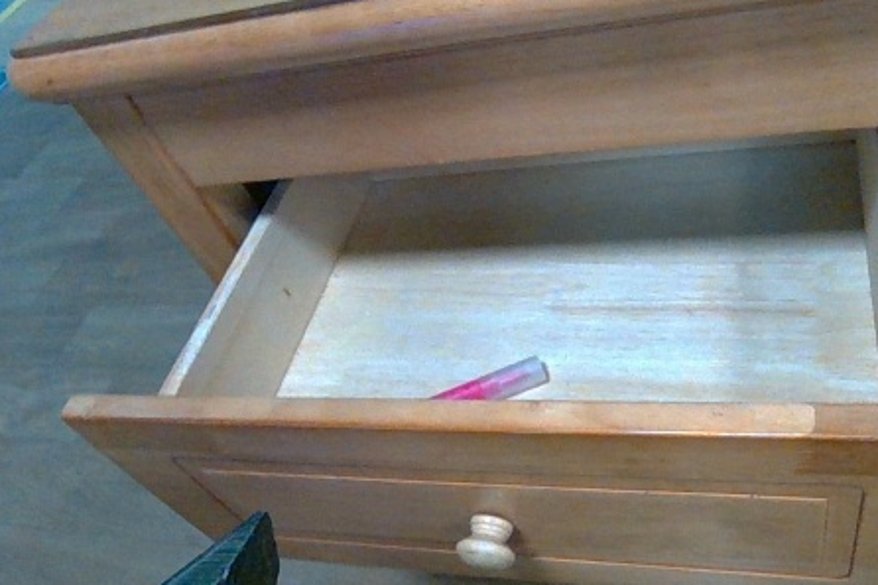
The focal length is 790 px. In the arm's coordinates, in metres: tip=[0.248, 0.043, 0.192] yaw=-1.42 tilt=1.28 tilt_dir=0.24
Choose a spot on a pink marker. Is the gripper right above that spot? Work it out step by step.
Pink marker: pixel (493, 381)
Spot straight below the gripper: below the image
Error right in the image ≈ -0.086 m
Error up in the image ≈ 0.233 m
Image right, in the arm's axes = (cos(yaw), sin(yaw)) = (cos(-1.42), sin(-1.42)) = (0.150, -0.989)
Image up, in the arm's axes = (-sin(yaw), cos(yaw)) = (0.989, 0.150)
Move = error right × image right + error up × image up = -0.086 × (0.150, -0.989) + 0.233 × (0.989, 0.150) = (0.218, 0.120) m
New position = tip + move = (0.248, 0.043) + (0.218, 0.120) = (0.466, 0.163) m
Distance to move = √(0.218² + 0.120²) = 0.249 m
Lined up (within 0.02 m)? 0.249 ≥ 0.02, so no
